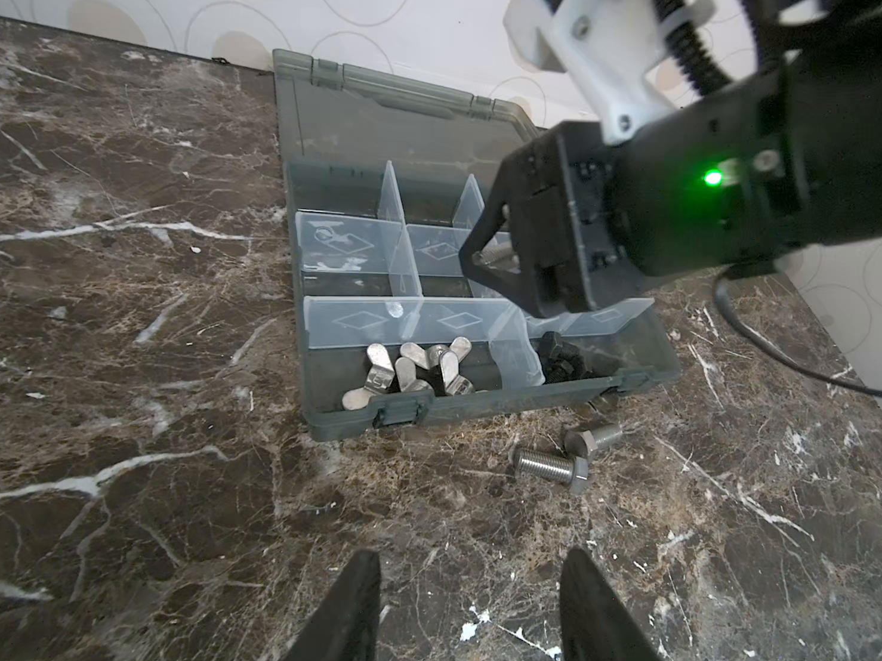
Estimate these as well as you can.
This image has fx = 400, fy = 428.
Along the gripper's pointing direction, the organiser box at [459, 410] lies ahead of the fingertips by 0.152 m.
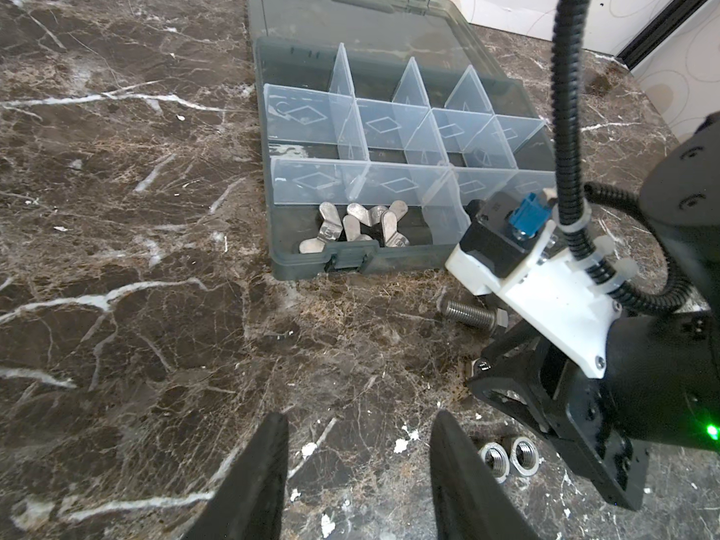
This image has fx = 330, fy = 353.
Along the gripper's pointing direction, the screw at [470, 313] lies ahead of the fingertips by 0.157 m.
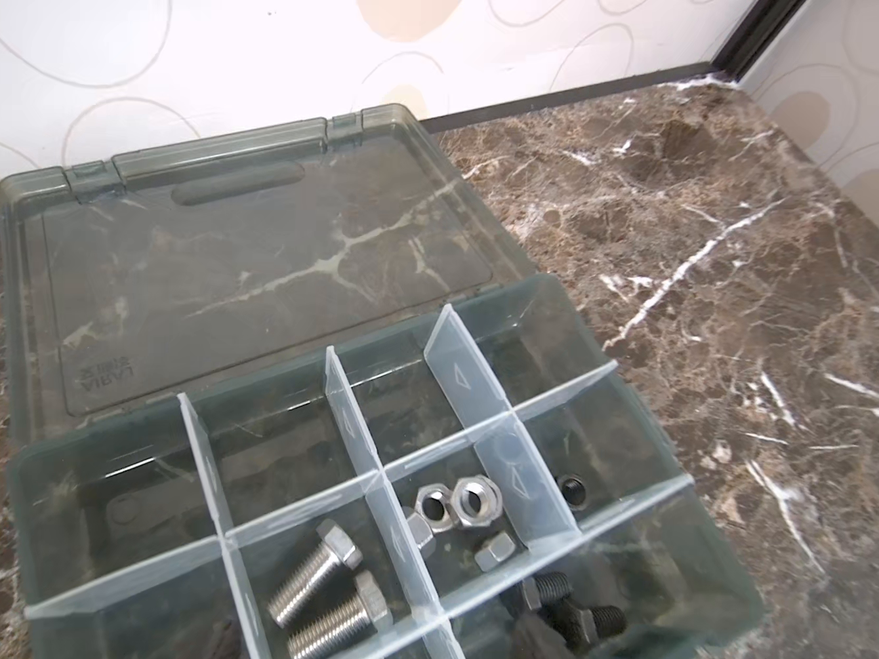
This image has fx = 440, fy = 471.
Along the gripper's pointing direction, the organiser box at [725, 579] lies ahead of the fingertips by 0.094 m.
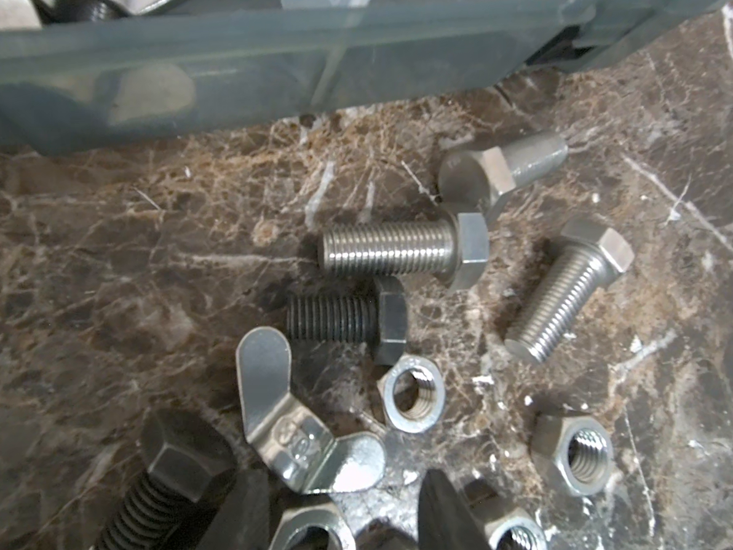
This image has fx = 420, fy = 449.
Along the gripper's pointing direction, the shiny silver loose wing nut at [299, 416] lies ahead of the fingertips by 0.017 m.
